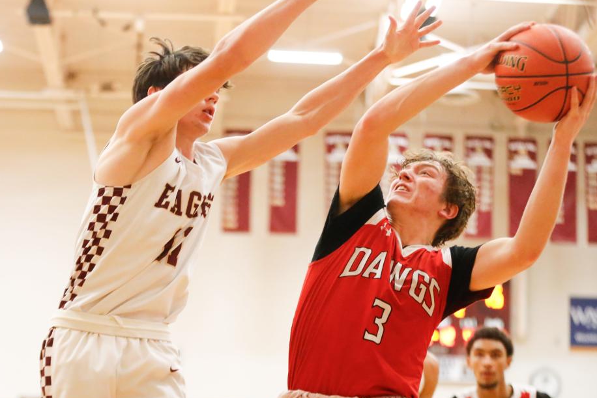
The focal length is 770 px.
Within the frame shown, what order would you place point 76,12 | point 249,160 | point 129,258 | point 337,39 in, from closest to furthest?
1. point 129,258
2. point 249,160
3. point 76,12
4. point 337,39

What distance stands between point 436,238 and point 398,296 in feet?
2.10

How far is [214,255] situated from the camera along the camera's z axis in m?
13.8

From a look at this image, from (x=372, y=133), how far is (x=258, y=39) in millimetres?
638

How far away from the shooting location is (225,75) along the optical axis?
280 centimetres

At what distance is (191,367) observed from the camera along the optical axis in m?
13.4

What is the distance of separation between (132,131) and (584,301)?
1267cm

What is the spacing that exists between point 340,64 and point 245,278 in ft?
14.0

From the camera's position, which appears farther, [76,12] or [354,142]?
[76,12]

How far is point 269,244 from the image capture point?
548 inches

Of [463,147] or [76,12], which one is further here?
[463,147]

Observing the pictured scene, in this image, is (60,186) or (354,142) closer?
(354,142)

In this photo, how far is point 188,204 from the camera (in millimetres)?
3058

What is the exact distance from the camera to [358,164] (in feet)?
10.4

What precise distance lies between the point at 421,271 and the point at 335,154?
1024 centimetres

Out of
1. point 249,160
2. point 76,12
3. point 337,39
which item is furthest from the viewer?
point 337,39

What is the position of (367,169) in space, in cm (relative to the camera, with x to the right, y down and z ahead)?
(28, -12, 318)

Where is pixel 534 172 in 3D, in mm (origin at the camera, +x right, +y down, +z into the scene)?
(4179, -461, 13646)

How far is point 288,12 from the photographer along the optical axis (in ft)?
9.41

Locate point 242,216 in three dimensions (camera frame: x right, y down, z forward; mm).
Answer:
(-999, 312, 13671)

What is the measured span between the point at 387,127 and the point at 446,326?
34.0 ft

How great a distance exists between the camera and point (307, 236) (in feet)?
45.8

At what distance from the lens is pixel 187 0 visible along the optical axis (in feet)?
40.3
